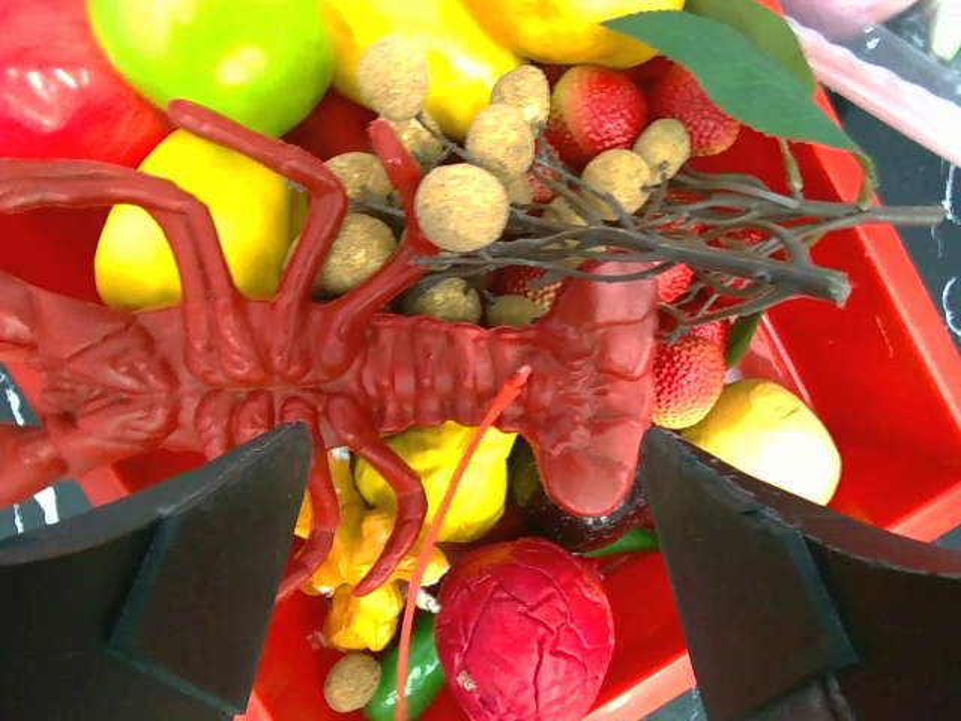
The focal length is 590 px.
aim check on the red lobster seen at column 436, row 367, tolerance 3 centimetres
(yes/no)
yes

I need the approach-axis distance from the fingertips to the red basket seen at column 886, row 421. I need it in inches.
2.3

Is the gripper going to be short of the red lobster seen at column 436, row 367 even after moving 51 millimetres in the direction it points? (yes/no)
no

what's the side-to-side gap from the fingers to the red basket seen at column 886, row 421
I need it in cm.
17.1 right

